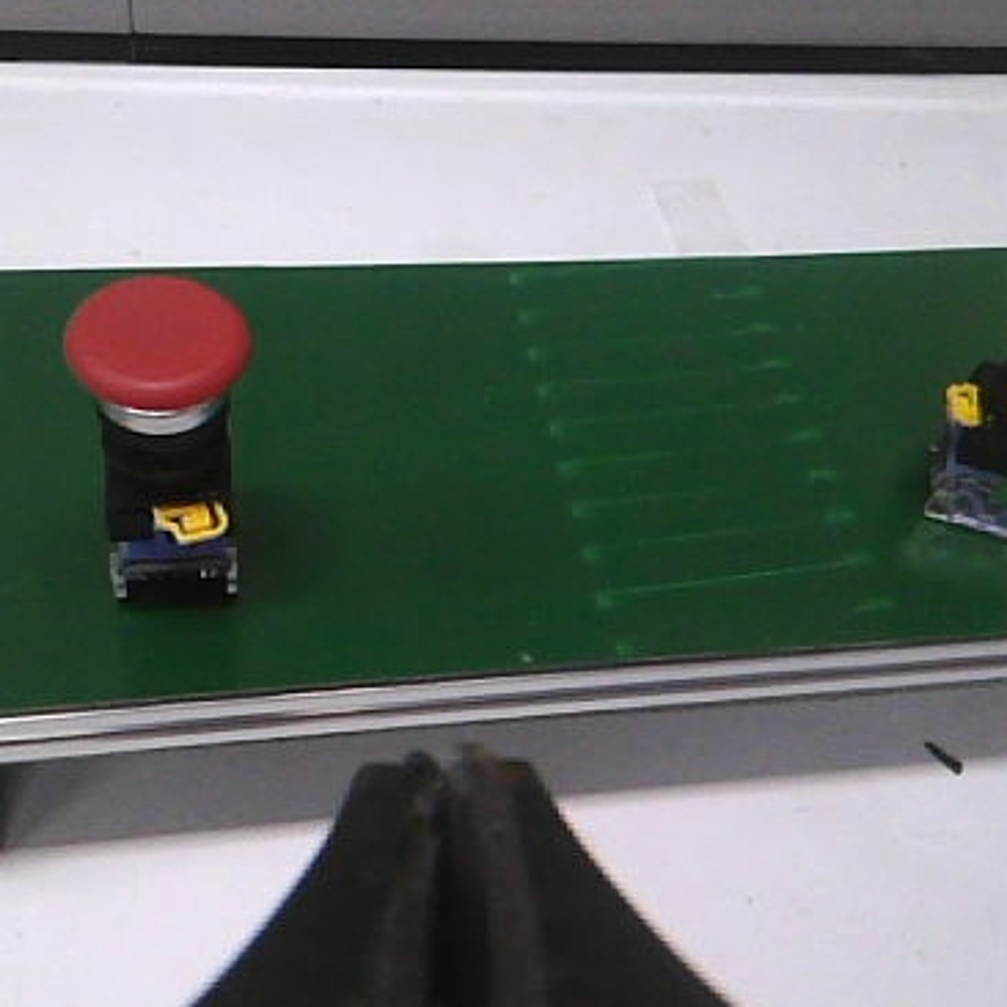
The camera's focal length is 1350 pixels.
Give me the width of the red button seen at (x=155, y=342), please. In centimeters, please. Digits only.
Answer: 3.8
Find the depth of the red button seen at (x=155, y=342). In centimeters, please. Digits only.
Answer: 28.6
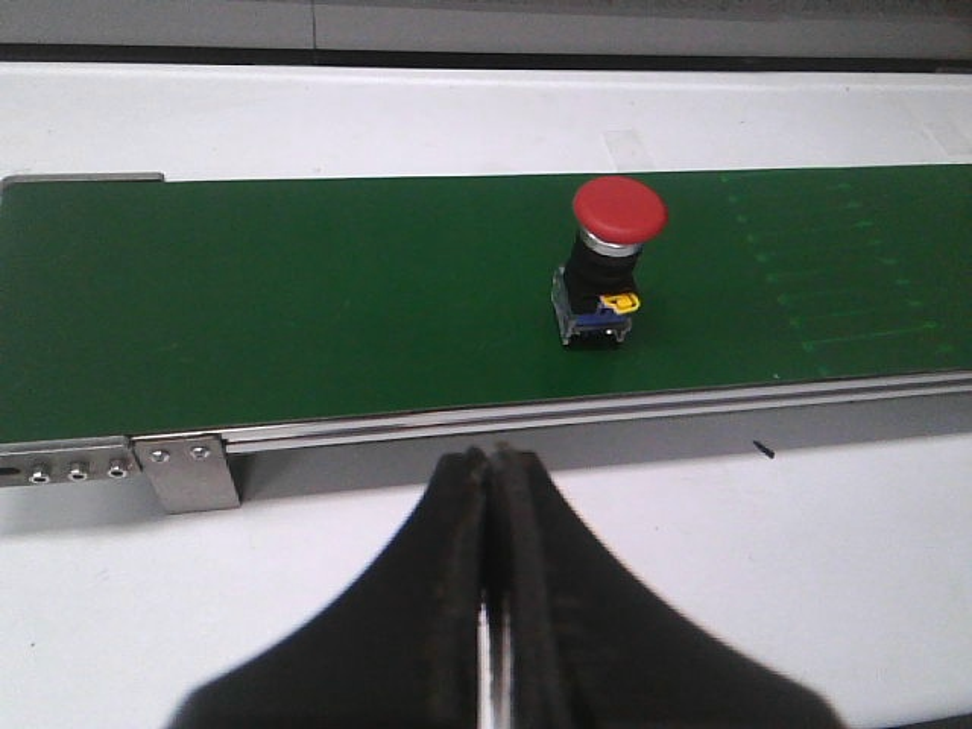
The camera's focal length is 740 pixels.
Find the depth of the green conveyor belt seen at (x=170, y=307). In centimeters, please. Digits only.
Answer: 34.1
